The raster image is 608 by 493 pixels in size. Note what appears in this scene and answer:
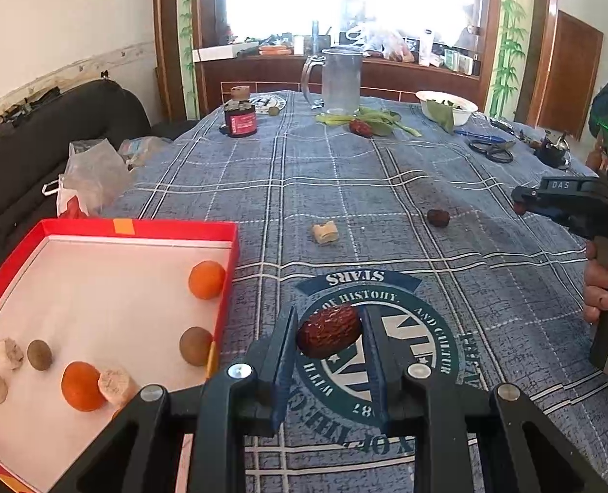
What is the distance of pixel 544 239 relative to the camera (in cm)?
27.9

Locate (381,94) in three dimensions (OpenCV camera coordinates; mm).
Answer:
(281, -566, 990)

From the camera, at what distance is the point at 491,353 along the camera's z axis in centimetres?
18.2

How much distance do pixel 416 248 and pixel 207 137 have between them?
0.405 meters

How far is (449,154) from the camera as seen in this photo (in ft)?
1.460

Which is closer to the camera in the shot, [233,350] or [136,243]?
[233,350]

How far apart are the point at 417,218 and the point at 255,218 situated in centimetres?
17.5

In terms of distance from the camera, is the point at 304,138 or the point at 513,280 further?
the point at 304,138

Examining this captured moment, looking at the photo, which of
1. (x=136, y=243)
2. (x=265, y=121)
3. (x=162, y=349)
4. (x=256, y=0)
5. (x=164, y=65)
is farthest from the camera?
(x=164, y=65)

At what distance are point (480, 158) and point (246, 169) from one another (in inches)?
15.84

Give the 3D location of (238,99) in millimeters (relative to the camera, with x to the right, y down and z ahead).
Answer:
(-116, -251, 466)

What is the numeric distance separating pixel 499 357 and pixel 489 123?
696 mm

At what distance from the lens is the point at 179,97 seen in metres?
1.378

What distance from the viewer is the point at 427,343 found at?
0.196 metres

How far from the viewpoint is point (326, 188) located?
361 millimetres

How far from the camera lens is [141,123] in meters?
1.153

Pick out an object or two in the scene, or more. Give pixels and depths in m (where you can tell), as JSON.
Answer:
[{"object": "red tray", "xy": [138, 229], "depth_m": 0.266}, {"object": "wrinkled red date", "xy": [329, 330], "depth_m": 0.113}, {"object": "dark sofa", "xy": [41, 142]}, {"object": "dark jar", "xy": [239, 119], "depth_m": 0.484}, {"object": "pale chunk", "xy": [324, 233], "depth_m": 0.275}, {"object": "glass jug", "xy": [341, 76]}]

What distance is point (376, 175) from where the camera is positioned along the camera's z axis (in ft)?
1.272
